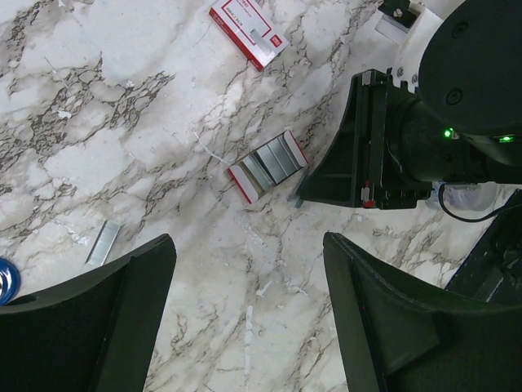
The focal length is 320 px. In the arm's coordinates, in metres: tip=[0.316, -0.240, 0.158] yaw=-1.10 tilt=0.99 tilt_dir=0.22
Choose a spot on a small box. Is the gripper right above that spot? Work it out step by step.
Small box: at (241, 18)
Spot straight below the gripper: (196, 231)
Gap right in the picture ≈ 0.035 m
Gap up in the picture ≈ 0.192 m
Picture right, in the arm's axes = (cos(yaw), sin(yaw)) = (cos(-1.10), sin(-1.10)) = (0.454, -0.891)
Picture up, in the arm's axes = (-sin(yaw), cos(yaw)) = (0.891, 0.454)
Move = gap right × picture right + gap up × picture up = 0.035 × (0.454, -0.891) + 0.192 × (0.891, 0.454) = (0.187, 0.056) m
Goal = tip + move = (0.316, -0.240) + (0.187, 0.056) = (0.503, -0.184) m
Length of the move = √(0.187² + 0.056²) = 0.195 m
Lined up (within 0.02 m)? 0.195 ≥ 0.02, so no
